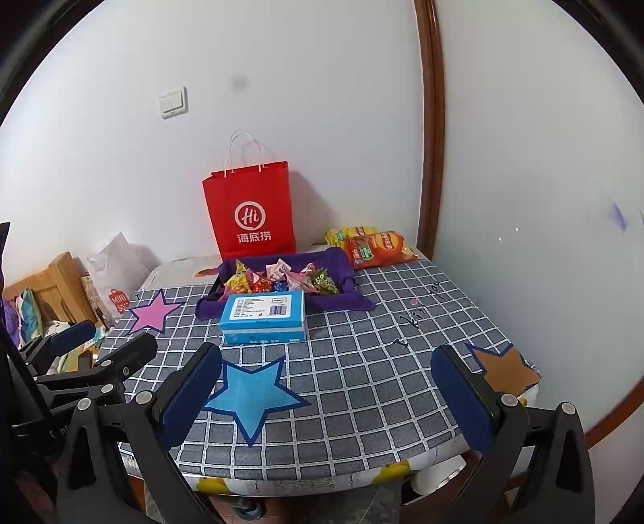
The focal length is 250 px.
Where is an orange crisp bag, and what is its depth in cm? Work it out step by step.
Position in the image: (374, 250)
Edge pixels: (346, 253), (407, 245)
Size in the image = √((407 - 346)² + (253 - 245)²) = 62 px
Real size ≈ 17.2 cm
Depth = focal length × real size / size in the image = 250 × 17.2 / 62 = 69.4 cm
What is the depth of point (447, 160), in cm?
67.1
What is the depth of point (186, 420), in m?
0.07
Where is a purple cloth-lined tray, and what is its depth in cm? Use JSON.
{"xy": [334, 259], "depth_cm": 65.6}
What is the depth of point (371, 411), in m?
0.31
